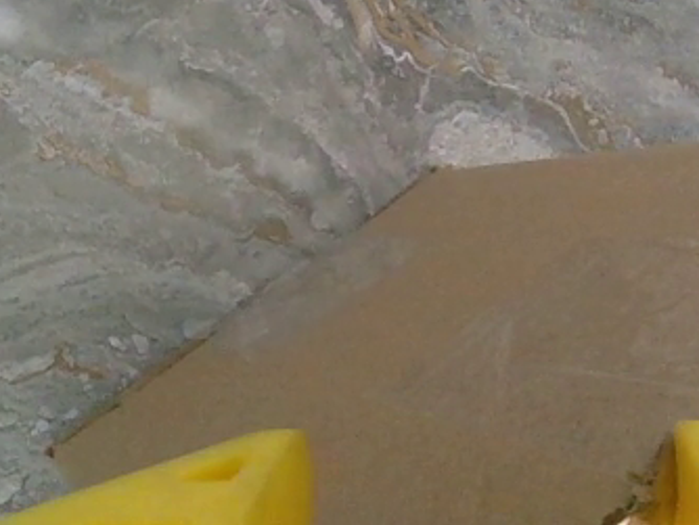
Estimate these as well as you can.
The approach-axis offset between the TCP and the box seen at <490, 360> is 1.2 inches.
